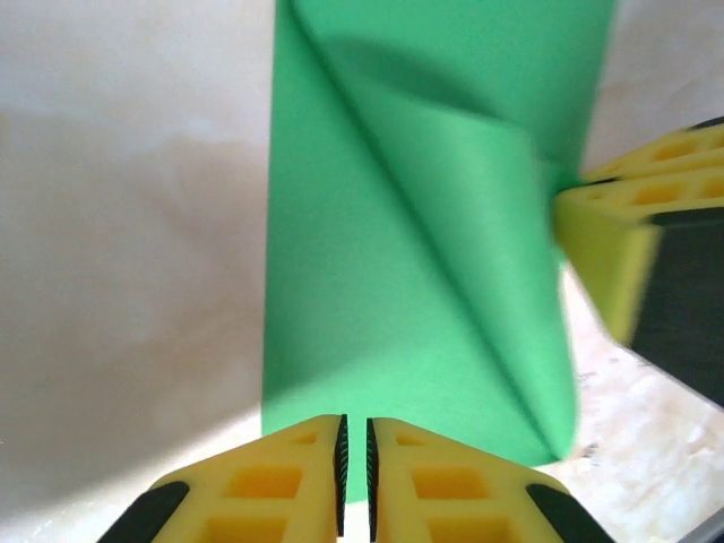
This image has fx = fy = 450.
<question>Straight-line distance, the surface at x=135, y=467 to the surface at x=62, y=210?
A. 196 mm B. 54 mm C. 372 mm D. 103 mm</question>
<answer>B</answer>
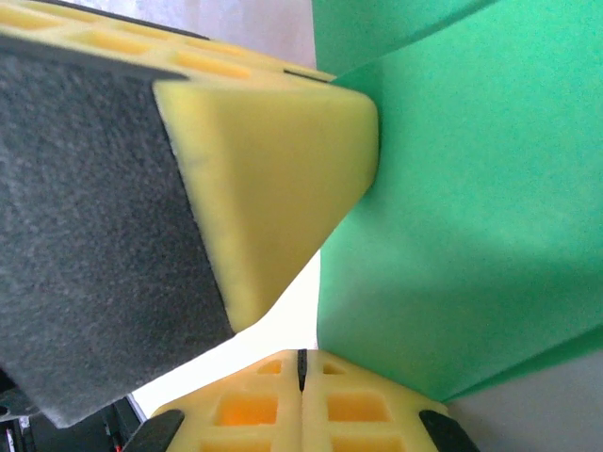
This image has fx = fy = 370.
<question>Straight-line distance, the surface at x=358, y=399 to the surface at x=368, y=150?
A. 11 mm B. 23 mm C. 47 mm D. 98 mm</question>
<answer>C</answer>
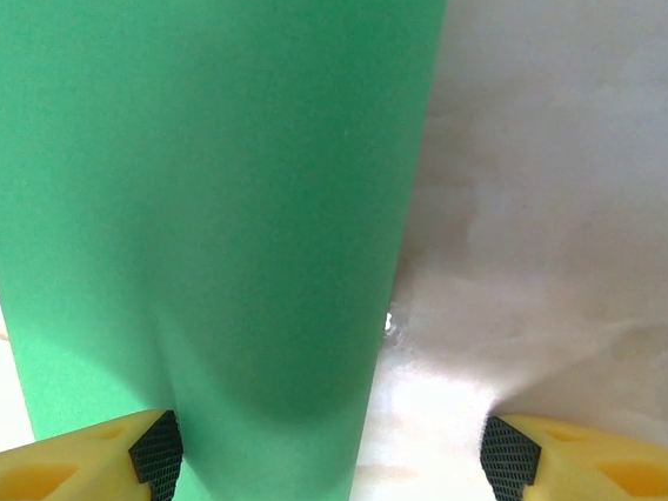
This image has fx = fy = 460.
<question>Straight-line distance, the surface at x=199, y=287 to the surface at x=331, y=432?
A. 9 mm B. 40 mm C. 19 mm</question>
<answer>B</answer>
